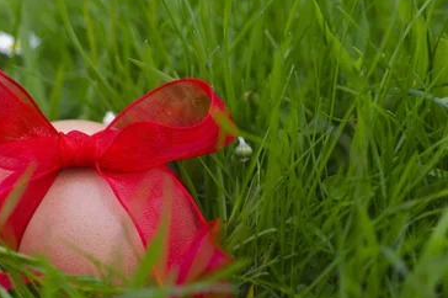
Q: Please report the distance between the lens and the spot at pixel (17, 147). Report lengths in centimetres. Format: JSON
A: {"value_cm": 38.4}
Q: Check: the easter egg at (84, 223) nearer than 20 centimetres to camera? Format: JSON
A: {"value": false}
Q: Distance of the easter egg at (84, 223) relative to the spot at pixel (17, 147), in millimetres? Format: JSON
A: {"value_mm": 36}
